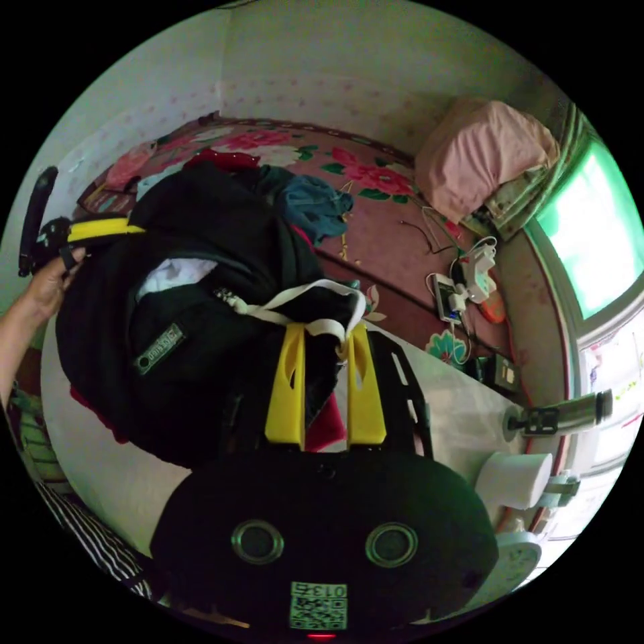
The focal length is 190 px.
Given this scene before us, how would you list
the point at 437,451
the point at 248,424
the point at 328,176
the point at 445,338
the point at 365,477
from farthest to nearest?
the point at 328,176, the point at 445,338, the point at 437,451, the point at 248,424, the point at 365,477

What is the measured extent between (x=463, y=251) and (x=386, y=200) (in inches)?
18.22

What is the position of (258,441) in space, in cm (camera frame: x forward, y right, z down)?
(5.8, -2.4, 4.1)

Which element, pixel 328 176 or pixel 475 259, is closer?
pixel 475 259

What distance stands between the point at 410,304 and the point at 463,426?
396 millimetres

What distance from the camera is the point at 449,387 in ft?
1.233

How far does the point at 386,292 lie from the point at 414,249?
28.0 centimetres

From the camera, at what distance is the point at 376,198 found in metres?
0.767

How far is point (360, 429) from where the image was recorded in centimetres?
6.2

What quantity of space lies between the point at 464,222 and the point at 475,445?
1100mm

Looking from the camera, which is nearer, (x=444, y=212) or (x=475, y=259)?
(x=475, y=259)

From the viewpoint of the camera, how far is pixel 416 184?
88.5 centimetres

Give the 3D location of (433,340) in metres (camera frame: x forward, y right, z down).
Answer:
(0.531, 0.343, 0.038)

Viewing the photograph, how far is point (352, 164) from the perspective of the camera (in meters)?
0.873

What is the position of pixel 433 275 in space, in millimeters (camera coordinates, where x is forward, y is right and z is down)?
(631, 417, -202)

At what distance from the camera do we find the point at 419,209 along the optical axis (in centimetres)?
79.5

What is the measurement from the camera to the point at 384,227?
2.276 ft

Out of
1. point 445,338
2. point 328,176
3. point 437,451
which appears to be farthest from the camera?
point 328,176

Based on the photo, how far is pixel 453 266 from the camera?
64.1 cm

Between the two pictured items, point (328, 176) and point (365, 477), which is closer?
point (365, 477)

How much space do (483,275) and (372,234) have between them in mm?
472

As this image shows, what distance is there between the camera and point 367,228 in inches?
26.59
